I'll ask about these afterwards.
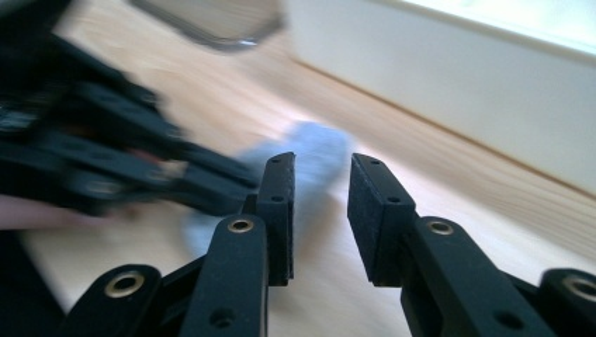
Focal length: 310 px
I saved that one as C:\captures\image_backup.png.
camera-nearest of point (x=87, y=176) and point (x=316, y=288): Point (x=87, y=176)
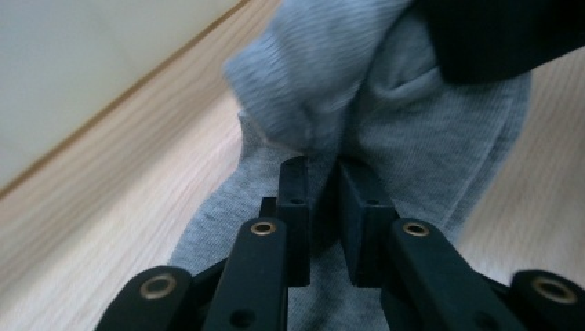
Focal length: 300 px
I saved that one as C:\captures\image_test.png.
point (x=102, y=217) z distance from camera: 11.8cm
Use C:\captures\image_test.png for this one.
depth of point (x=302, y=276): 7.5cm
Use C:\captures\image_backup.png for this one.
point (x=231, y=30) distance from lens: 29.1cm
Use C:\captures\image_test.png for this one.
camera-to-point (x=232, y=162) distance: 12.7cm
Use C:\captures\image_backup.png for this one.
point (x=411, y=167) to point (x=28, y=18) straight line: 19.7cm
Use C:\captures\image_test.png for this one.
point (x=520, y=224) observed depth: 10.7cm
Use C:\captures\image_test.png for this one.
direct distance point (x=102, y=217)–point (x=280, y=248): 9.3cm
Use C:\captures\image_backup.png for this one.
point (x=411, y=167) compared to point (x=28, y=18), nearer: Point (x=28, y=18)
